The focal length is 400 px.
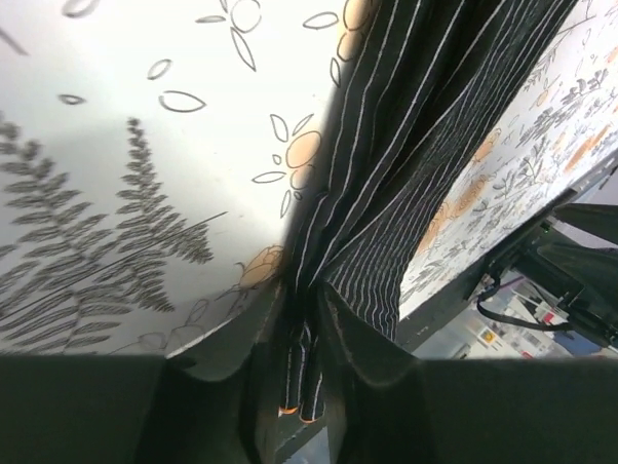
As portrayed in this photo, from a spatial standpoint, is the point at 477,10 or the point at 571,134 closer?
the point at 477,10

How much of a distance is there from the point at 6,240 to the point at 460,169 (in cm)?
15.8

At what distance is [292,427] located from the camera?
0.951ft

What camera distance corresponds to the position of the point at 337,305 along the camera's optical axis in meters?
0.116

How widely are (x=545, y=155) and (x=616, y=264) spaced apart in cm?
12.9

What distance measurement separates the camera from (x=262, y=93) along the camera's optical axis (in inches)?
3.63

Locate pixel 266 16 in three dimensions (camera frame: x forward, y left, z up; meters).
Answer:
(0.081, 0.009, 0.043)

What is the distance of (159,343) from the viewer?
0.123 metres

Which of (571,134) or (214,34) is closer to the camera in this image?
(214,34)

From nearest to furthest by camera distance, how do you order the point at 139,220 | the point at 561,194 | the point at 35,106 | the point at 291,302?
the point at 35,106 < the point at 139,220 < the point at 291,302 < the point at 561,194

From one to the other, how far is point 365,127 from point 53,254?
8.5cm

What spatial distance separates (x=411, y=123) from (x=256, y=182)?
0.051 meters

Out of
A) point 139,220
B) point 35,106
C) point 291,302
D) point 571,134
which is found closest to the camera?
point 35,106

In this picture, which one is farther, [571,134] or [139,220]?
[571,134]

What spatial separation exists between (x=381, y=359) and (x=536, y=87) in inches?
7.46

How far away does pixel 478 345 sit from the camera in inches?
33.78

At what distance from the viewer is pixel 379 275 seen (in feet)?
0.588

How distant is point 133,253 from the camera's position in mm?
95

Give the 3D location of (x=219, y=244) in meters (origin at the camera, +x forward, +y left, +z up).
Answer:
(0.114, 0.025, -0.004)

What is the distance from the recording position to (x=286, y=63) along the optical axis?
92 millimetres

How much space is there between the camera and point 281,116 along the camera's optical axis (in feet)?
0.329

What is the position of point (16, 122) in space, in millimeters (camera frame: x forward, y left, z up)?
(63, 46, 17)
